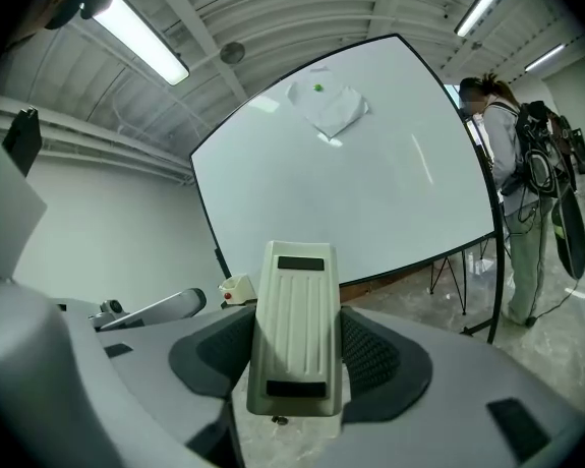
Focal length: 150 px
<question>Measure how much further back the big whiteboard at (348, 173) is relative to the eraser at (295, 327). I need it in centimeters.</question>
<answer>40 cm</answer>
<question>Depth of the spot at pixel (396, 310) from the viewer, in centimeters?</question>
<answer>123 cm</answer>
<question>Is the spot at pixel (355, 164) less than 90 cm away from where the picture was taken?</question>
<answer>yes</answer>
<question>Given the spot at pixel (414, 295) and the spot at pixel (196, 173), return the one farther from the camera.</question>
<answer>the spot at pixel (414, 295)</answer>
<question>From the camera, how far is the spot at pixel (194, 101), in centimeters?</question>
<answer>128 cm</answer>
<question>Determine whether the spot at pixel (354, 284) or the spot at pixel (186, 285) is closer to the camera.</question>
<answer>the spot at pixel (354, 284)</answer>
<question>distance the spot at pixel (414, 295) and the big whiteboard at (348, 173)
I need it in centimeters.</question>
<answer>156 cm</answer>
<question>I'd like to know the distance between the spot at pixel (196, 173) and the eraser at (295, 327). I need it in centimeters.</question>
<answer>94 cm</answer>
